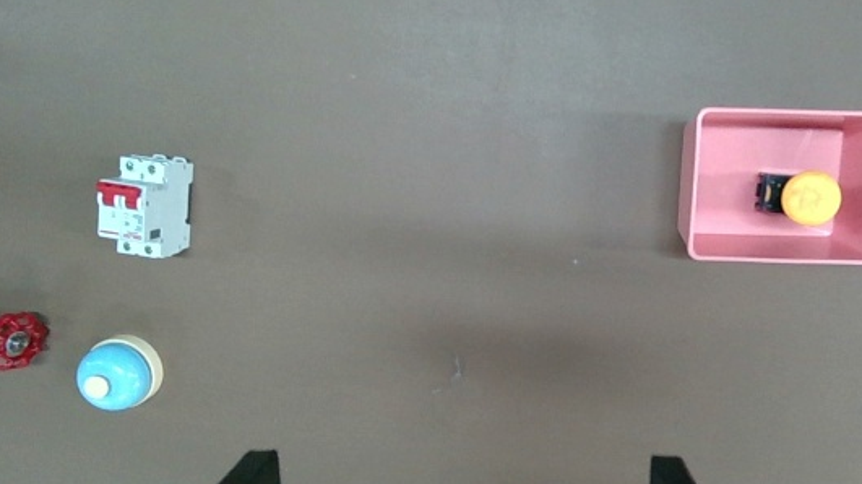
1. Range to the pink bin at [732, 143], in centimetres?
Maybe 50.9 cm.
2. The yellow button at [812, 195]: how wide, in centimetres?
Looks like 4.0 cm.
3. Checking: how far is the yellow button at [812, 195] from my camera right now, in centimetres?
The yellow button at [812, 195] sits about 43.3 cm away.
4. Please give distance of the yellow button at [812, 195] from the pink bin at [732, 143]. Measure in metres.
0.094 m
